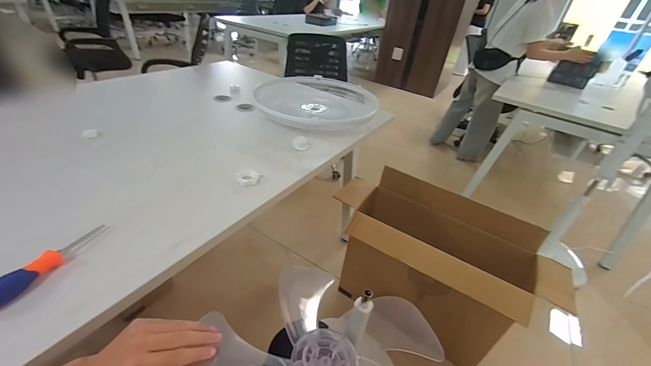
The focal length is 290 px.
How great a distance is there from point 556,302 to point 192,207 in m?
1.154

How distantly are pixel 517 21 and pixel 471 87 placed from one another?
0.586 m

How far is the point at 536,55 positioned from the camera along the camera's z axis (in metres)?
2.078

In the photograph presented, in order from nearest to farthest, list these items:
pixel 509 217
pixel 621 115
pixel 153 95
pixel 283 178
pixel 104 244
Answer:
pixel 104 244
pixel 283 178
pixel 509 217
pixel 153 95
pixel 621 115

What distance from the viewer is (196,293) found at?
1.341 meters

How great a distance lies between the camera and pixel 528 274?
0.980 metres

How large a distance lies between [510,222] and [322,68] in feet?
5.615

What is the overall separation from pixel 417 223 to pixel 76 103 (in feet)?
4.973

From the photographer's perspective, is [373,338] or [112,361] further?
[373,338]

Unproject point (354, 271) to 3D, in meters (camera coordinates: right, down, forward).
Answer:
(0.122, 0.379, 1.245)

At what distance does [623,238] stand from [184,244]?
7.202 feet

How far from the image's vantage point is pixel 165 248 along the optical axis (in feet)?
1.688

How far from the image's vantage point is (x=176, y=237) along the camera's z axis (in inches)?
20.95

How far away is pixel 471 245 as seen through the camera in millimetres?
1133

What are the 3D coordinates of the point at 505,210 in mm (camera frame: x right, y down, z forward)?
(1251, 192, 2018)

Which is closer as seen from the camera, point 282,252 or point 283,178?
point 283,178

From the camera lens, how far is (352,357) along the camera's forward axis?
0.388m

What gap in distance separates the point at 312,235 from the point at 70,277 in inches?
50.78

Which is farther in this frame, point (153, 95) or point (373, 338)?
point (153, 95)

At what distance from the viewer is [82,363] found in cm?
35.3

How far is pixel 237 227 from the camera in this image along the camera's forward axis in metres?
0.597

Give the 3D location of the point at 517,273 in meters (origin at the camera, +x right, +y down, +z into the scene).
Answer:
(0.664, 0.312, 1.008)

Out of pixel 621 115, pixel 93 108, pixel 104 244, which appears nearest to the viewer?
pixel 104 244
